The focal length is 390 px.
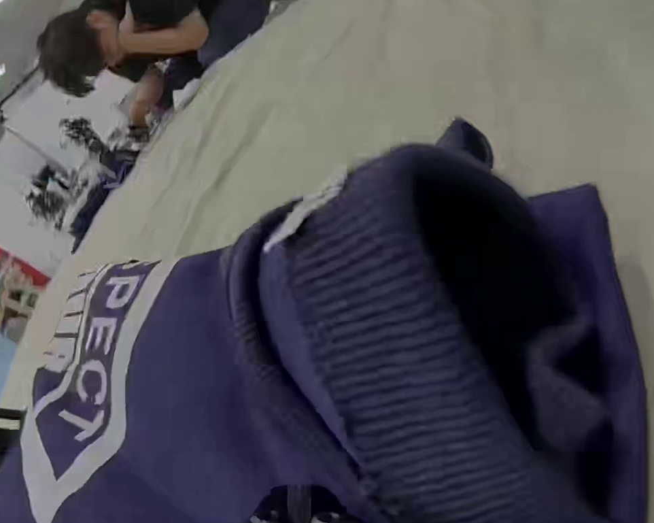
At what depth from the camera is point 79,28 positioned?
85.2 cm

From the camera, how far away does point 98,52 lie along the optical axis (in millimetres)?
905

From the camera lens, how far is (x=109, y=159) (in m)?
0.986

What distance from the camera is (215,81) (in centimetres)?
77.7

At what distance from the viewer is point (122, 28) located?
92.9 centimetres

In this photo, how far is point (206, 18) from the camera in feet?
3.596

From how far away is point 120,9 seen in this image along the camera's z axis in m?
0.913

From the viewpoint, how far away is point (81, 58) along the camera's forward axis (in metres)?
0.869
